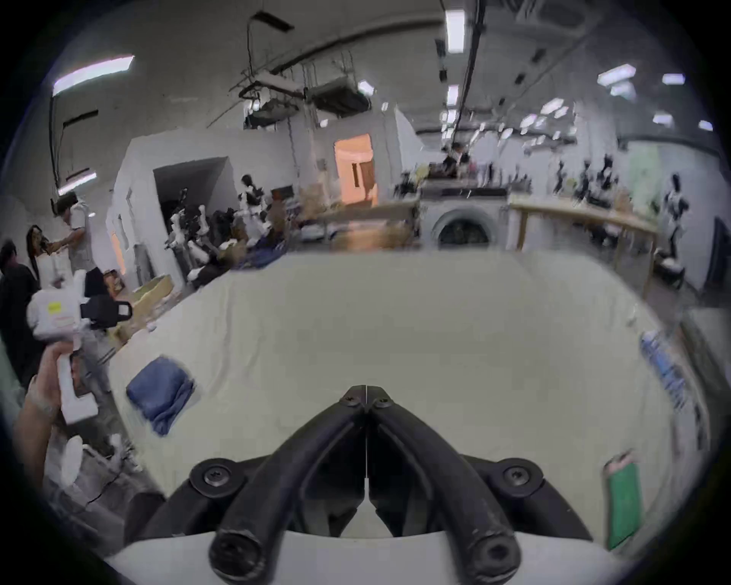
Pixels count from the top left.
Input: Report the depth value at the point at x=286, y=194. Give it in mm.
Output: about 5040 mm
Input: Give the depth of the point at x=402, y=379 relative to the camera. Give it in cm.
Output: about 36 cm
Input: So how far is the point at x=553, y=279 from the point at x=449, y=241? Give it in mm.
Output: about 858 mm
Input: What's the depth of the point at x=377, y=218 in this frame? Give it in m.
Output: about 1.53 m
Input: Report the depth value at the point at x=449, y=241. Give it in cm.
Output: about 135 cm
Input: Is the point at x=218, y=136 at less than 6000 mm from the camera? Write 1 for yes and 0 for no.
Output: 1
